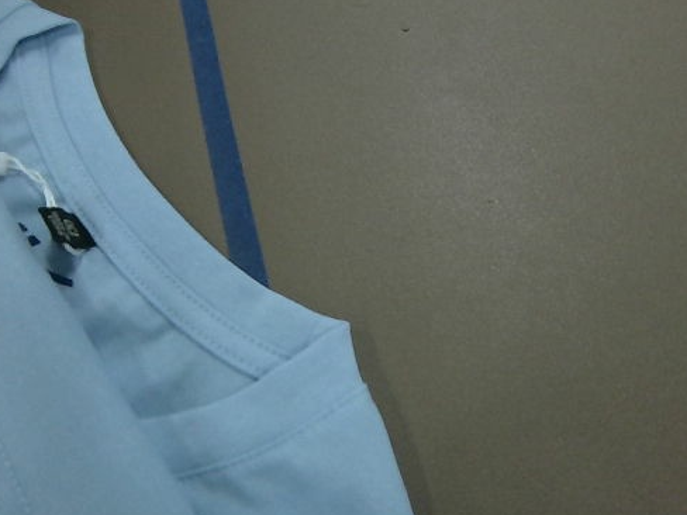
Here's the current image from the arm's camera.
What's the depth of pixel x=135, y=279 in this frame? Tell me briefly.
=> It's 20.4 centimeters away.
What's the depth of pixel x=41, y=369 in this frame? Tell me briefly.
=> It's 18.4 centimeters away.
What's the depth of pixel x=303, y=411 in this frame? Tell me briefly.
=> It's 17.9 centimeters away.
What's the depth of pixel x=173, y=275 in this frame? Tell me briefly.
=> It's 20.3 centimeters away.
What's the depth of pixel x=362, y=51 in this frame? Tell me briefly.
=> It's 23.9 centimeters away.
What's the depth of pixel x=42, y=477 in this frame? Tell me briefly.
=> It's 17.2 centimeters away.
